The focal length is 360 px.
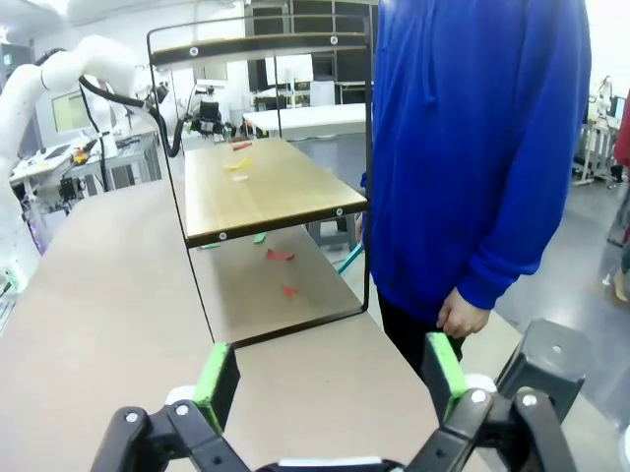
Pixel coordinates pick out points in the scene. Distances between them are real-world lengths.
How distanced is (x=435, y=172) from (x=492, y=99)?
14.3 centimetres

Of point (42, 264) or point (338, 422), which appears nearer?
point (338, 422)

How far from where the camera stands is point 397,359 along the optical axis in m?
0.40

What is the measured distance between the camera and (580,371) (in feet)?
2.57

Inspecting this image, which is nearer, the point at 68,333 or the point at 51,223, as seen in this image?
the point at 68,333

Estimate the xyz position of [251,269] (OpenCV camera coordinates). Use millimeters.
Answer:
(-107, 42, 580)

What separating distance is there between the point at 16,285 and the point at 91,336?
23.13 inches

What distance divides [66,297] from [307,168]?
0.48 m

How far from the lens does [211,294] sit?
525mm

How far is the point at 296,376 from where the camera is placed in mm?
385

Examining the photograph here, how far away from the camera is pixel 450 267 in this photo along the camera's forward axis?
56.3 centimetres

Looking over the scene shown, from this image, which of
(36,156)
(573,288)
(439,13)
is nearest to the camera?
(439,13)

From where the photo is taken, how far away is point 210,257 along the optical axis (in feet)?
2.04

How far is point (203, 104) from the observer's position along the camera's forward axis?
0.87m

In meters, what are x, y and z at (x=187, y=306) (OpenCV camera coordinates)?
(-0.192, 0.093, 0.500)

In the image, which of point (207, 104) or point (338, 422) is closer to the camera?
point (338, 422)

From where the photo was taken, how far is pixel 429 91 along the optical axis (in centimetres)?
45.4

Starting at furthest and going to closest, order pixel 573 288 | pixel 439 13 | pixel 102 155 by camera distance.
1. pixel 102 155
2. pixel 573 288
3. pixel 439 13

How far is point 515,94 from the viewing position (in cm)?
37.6

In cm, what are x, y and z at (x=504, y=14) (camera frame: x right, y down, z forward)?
(23.4, -28.6, 32.7)

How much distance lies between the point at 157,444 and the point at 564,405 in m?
1.13

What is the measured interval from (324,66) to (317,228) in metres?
5.50

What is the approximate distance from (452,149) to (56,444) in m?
0.63
